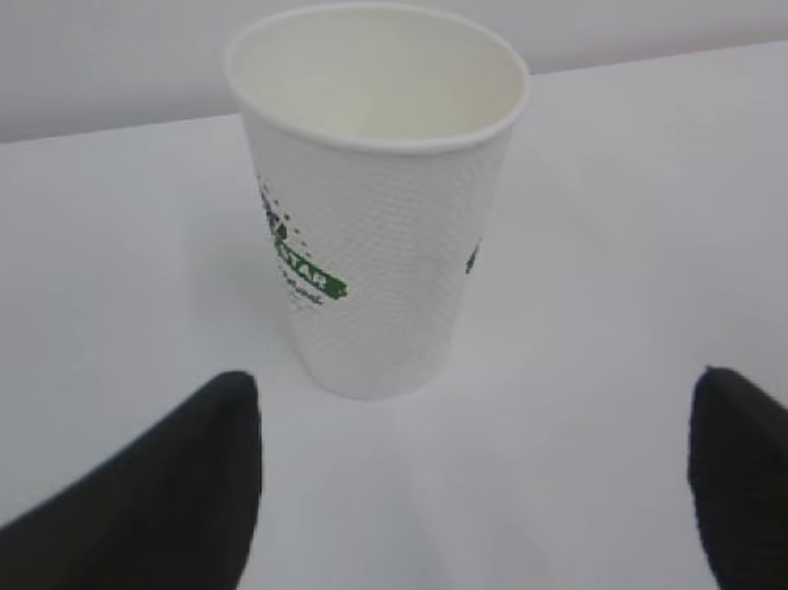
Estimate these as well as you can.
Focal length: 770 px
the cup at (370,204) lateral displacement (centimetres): left by 2.7
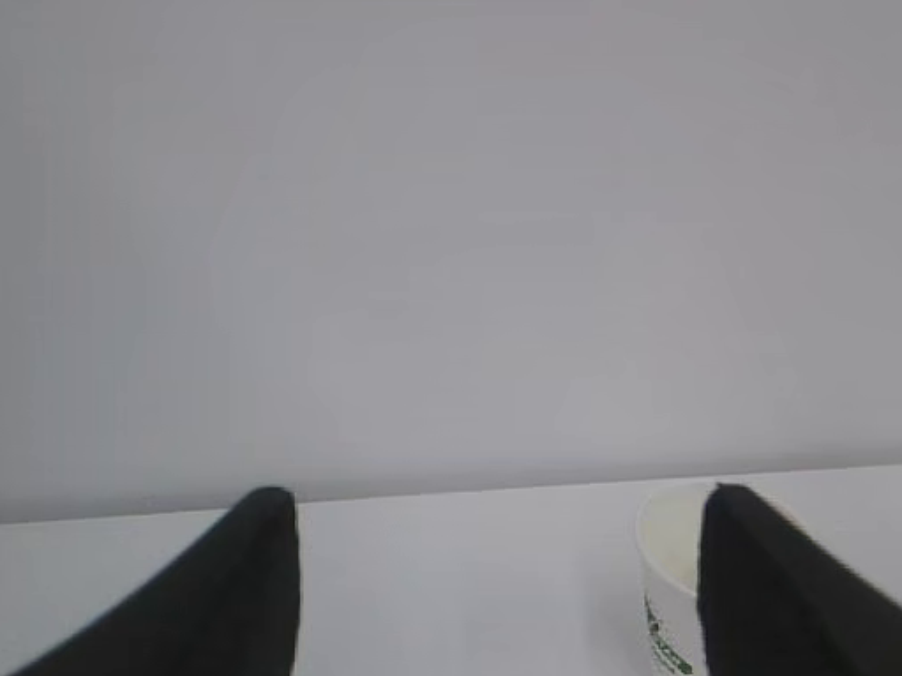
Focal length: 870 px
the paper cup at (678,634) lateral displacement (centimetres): right by 9.0
